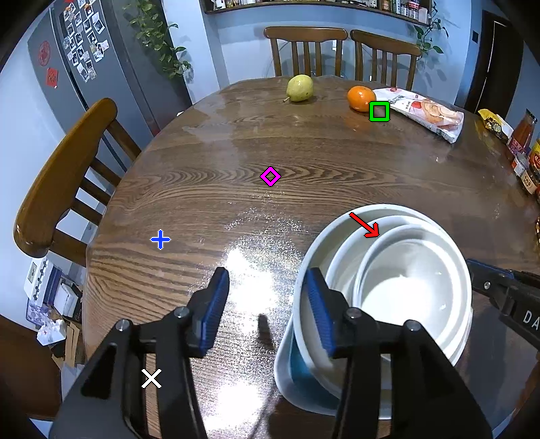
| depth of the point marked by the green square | 36 centimeters |
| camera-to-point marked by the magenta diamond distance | 27 centimeters |
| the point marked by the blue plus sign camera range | 23 centimeters |
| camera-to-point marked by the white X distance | 14 centimeters |
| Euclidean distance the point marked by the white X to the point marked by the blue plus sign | 17 centimeters |
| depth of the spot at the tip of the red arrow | 13 centimeters |
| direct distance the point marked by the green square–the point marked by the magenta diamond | 30 centimeters |
